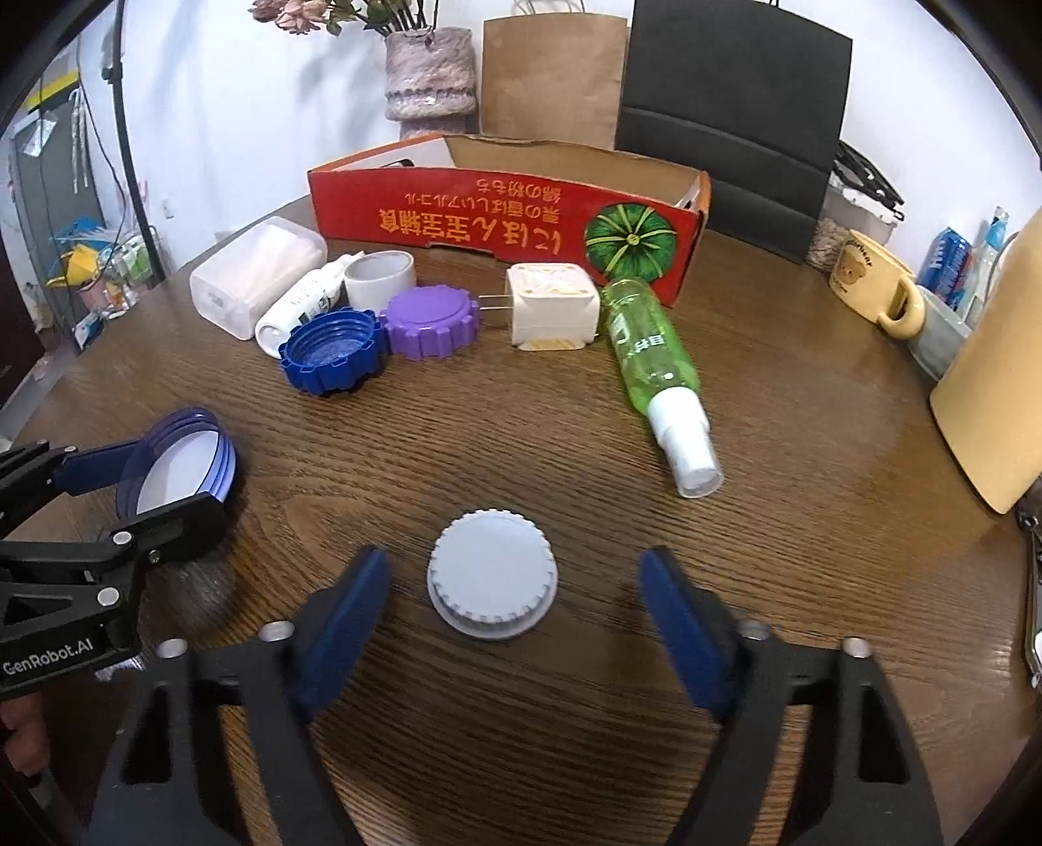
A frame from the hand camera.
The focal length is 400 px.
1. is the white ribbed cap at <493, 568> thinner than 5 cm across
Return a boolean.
True
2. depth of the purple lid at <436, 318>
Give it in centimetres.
Roughly 18.8 cm.
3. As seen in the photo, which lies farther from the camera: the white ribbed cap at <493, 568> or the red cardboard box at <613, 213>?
The red cardboard box.
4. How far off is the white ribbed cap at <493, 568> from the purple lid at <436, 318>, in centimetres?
Roughly 12.8 cm.
